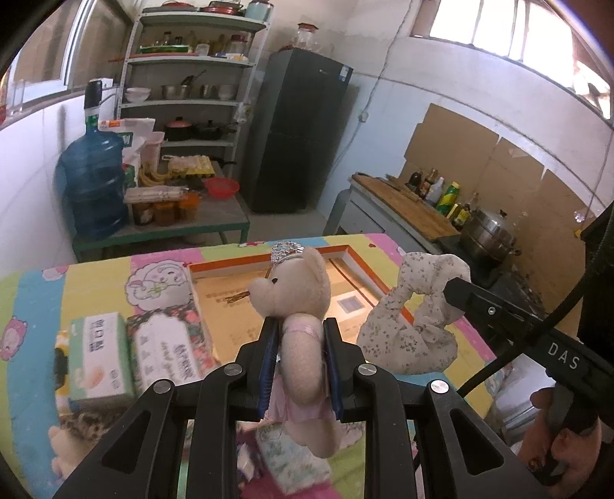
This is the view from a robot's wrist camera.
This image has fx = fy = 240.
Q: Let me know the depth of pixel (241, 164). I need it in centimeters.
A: 210.2 centimeters
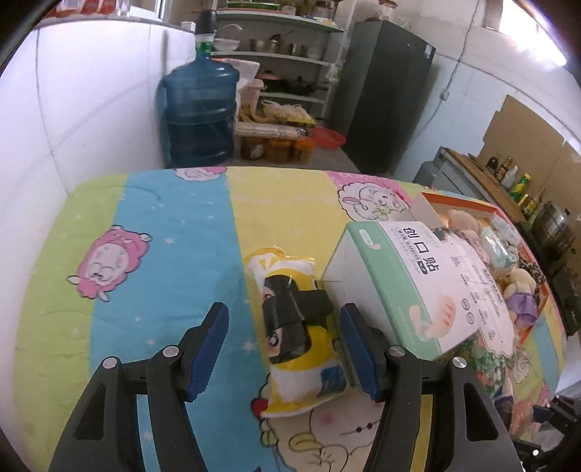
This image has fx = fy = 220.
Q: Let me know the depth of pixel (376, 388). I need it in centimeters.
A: 6.2 centimeters
